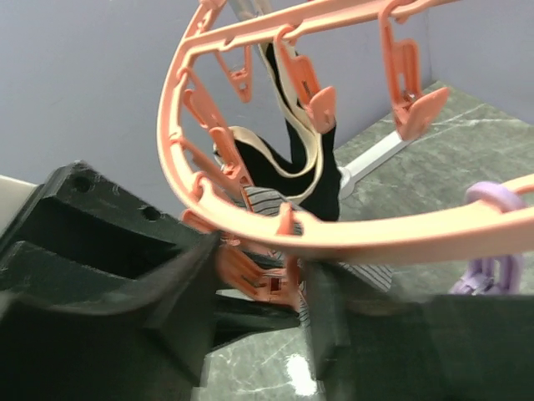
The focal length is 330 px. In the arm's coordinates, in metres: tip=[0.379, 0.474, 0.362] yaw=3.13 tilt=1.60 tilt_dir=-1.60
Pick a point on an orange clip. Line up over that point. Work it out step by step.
Orange clip: at (242, 272)
Spot straight below the gripper: (261, 239)
Offset right in the image ≈ -0.012 m
Offset up in the image ≈ -0.012 m
Image right, in the arm's axes = (cos(yaw), sin(yaw)) = (cos(3.13), sin(3.13)) = (-1.000, 0.012)
Image up, in the arm's axes = (-sin(yaw), cos(yaw)) = (-0.012, -1.000)
Move = offset right · image right + offset up · image up = -0.012 · (-1.000, 0.012) + (-0.012) · (-0.012, -1.000) = (0.012, 0.012) m
New position = tip + move = (0.379, 0.474) + (0.012, 0.012) = (0.391, 0.486) m
Distance to move = √(0.012² + 0.012²) = 0.017 m
Lined up to begin with (within 0.02 m)? 0.017 < 0.02, so yes
